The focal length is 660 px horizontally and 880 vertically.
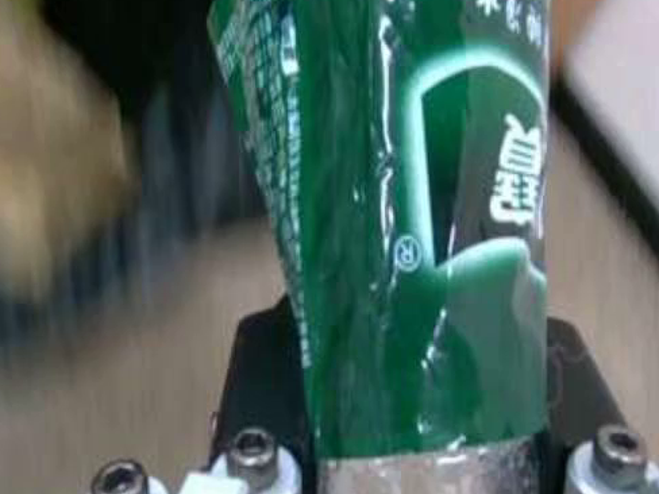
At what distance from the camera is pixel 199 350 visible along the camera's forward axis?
0.493 m

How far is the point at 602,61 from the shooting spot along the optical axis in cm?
83.2

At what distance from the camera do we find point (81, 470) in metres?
0.408

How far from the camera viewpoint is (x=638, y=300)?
2.406 feet

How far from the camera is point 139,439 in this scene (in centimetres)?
43.2

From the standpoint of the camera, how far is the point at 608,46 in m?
0.820

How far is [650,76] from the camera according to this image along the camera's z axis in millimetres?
782

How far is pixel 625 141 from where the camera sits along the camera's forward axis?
81.9cm
